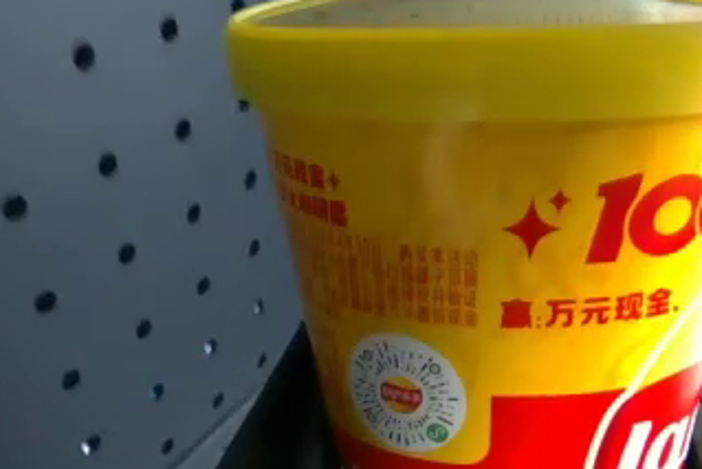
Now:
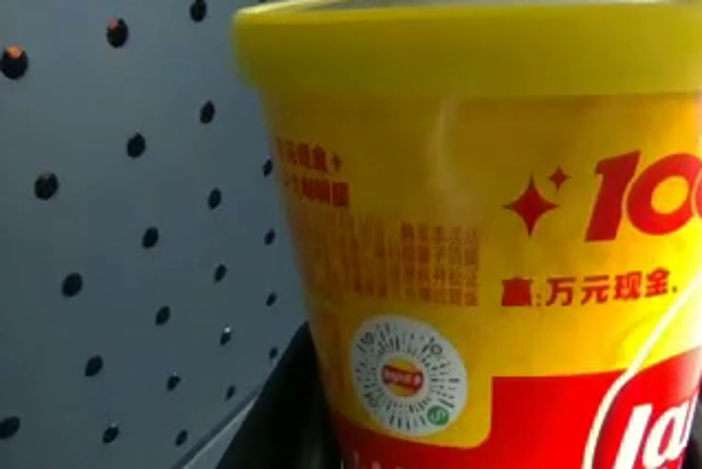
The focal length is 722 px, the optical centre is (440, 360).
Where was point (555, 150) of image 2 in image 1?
moved
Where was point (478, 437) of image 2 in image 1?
moved
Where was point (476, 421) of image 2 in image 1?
moved
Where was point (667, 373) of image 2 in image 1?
on the gripper
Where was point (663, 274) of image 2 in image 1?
moved
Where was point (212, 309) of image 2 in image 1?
[197, 320]
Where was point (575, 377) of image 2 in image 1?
moved
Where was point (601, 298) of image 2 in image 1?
moved
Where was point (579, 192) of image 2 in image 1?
moved
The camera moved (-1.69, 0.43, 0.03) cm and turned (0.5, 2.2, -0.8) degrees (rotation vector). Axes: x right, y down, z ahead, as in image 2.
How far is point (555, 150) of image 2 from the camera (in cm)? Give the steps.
Same point in image 1: it moved, so can't triangulate
Depth by eye ≈ 6.2 cm
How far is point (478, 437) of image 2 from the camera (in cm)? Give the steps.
Same point in image 1: it moved, so can't triangulate
Depth by eye ≈ 7.8 cm
